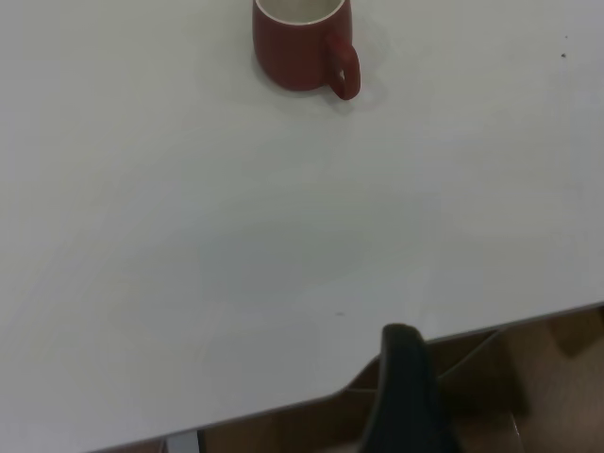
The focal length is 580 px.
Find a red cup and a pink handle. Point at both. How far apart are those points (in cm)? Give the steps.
Red cup: pixel (303, 37), depth ≈ 49.5 cm
Pink handle: pixel (346, 87), depth ≈ 52.1 cm
Gap in the image plane ≈ 5.3 cm
Depth gap = 52.1 - 49.5 = 2.6 cm
Distance = √(gap in the image plane² + depth gap²) = √(5.3² + 2.6²) = 5.9 cm
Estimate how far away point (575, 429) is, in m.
1.111
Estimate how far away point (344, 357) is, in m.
0.453
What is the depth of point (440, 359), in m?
1.158
